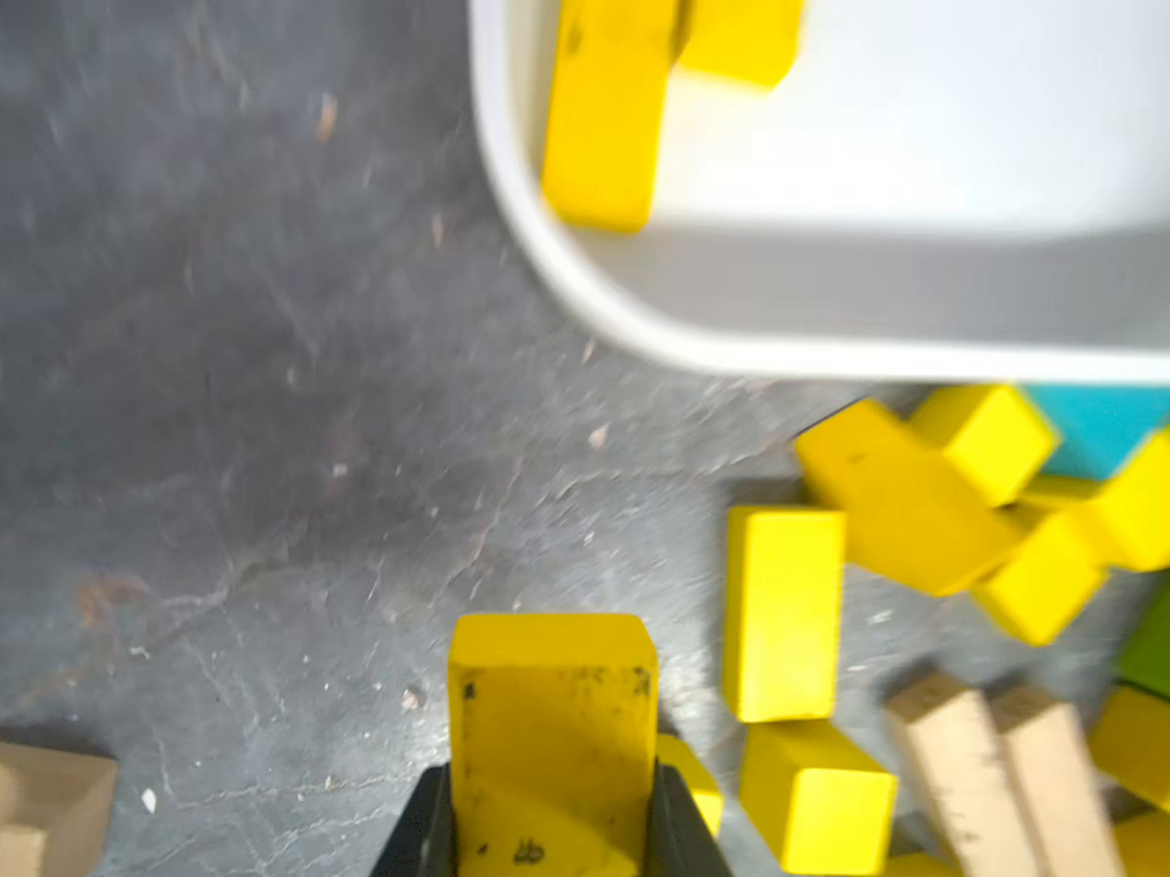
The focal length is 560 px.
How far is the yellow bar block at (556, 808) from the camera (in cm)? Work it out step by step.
True size: about 2.8 cm
Opposite edges: (454, 808), (647, 808)
Size in pixels = 647 - 454 = 193 px
Depth = focal length * true size / size in pixels = 560 * 2.8 / 193 = 8.1 cm
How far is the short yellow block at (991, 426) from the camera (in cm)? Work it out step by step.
True size: about 2.7 cm
Opposite edges: (954, 465), (1023, 395)
Size in pixels = sqrt((1023 - 954)^2 + (465 - 395)^2) = 98 px
Depth = focal length * true size / size in pixels = 560 * 2.7 / 98 = 15.4 cm
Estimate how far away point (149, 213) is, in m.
0.15
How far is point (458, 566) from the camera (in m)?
0.17
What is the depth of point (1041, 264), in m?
0.18
